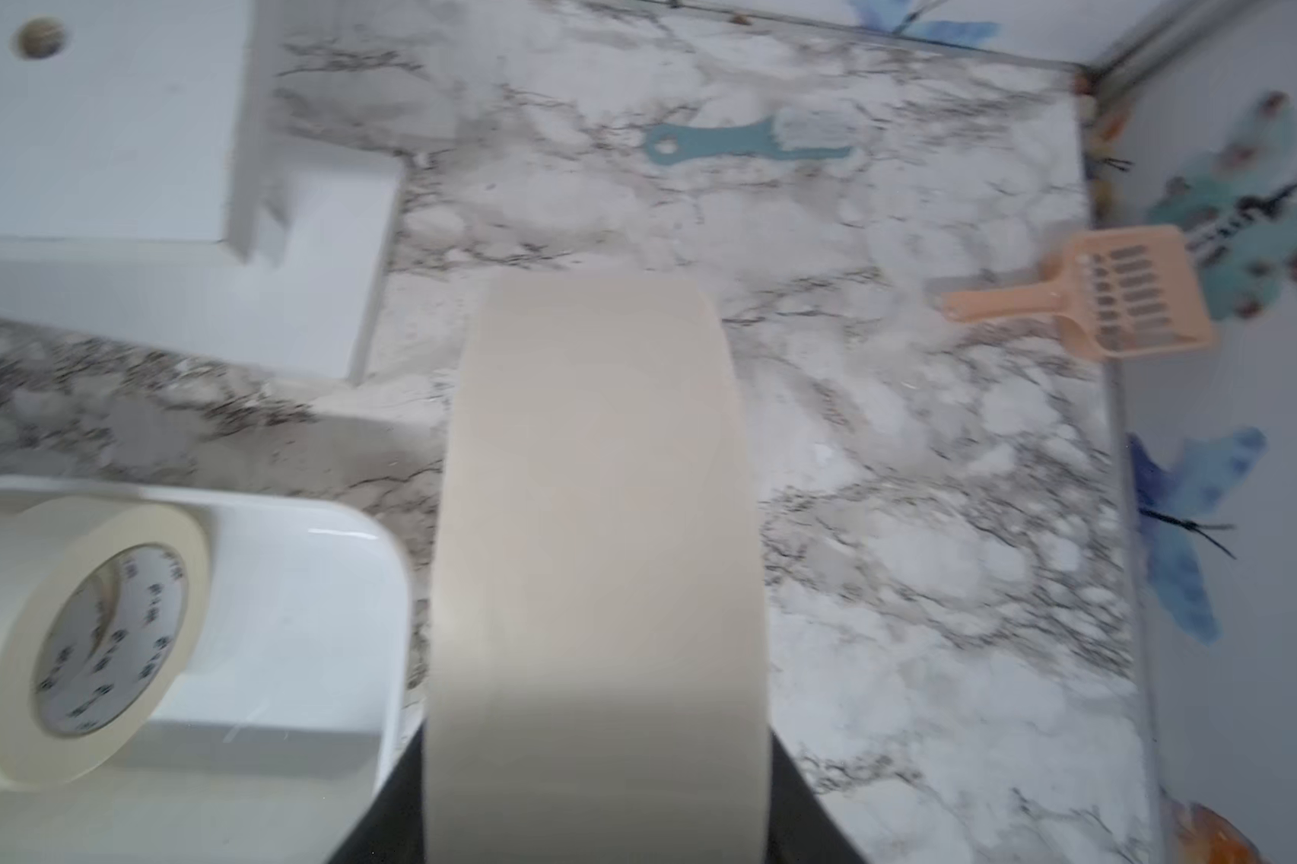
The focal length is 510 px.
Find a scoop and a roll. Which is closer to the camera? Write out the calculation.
Scoop: at (1120, 288), depth ≈ 38.8 cm
Roll: at (71, 684), depth ≈ 24.4 cm
Compare the depths: 24.4 < 38.8
Closer: roll
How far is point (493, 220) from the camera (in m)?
0.36
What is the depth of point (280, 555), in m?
0.31
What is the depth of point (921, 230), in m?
0.39
